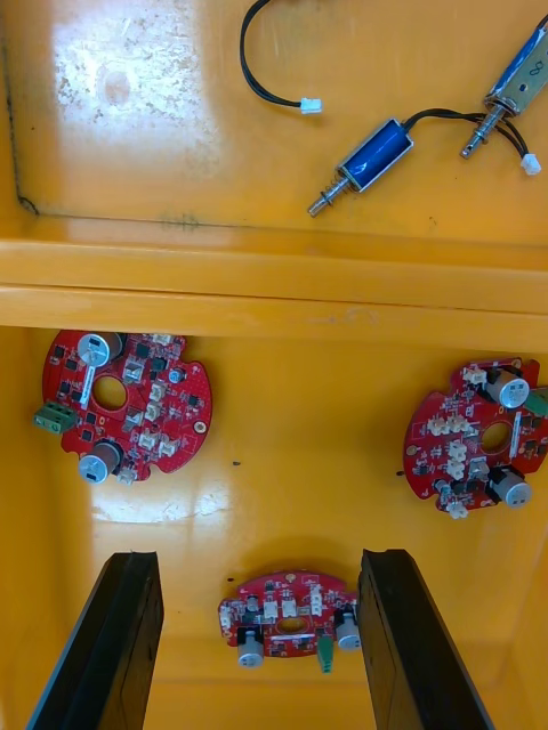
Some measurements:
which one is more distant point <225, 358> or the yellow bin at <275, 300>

That's point <225, 358>.

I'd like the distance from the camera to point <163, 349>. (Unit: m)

That's 0.213m.

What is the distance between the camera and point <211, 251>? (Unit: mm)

Roughly 154mm from the viewpoint.

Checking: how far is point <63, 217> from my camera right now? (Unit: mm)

Looks like 211mm.

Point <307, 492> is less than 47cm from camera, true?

yep

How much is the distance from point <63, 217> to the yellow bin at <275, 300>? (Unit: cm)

Close to 12.1cm.

